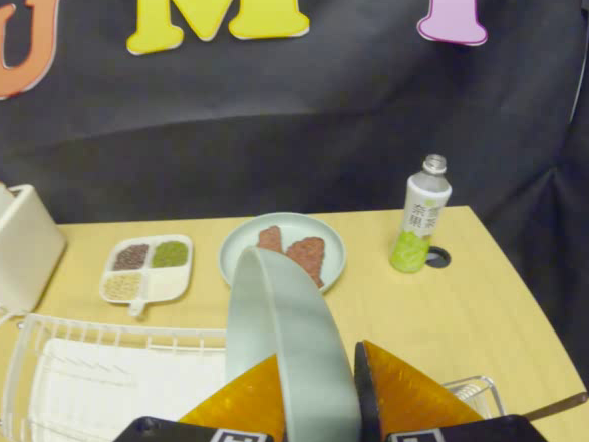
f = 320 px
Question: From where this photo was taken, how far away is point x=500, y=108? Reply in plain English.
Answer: Roughly 61.7 centimetres.

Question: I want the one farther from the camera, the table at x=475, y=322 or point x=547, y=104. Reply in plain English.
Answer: Point x=547, y=104 is deeper.

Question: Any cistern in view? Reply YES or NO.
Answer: NO

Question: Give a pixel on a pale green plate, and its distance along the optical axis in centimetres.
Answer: x=294, y=353, 9.9 centimetres

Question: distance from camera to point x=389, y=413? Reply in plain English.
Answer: The camera is 8.1 centimetres from point x=389, y=413.

